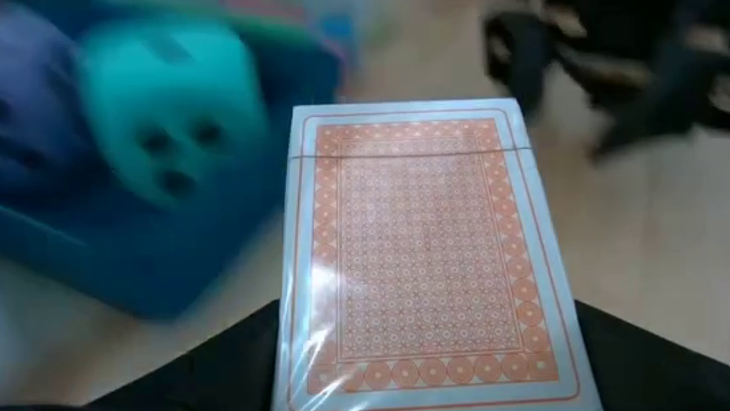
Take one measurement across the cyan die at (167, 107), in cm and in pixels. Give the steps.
Actual size ≈ 8.4 cm
Endpoints: (89, 128), (258, 84)
Size in the image = √((258 - 89)² + (128 - 84)²) = 175 px
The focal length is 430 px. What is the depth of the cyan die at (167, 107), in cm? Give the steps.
Depth = focal length × actual size / size in the image = 430 × 8.4 / 175 = 20.6 cm
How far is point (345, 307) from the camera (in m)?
0.090
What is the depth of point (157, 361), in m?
0.192
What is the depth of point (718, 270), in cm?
23.8
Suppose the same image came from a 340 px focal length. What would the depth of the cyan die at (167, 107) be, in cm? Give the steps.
Depth = focal length × actual size / size in the image = 340 × 8.4 / 175 = 16.3 cm
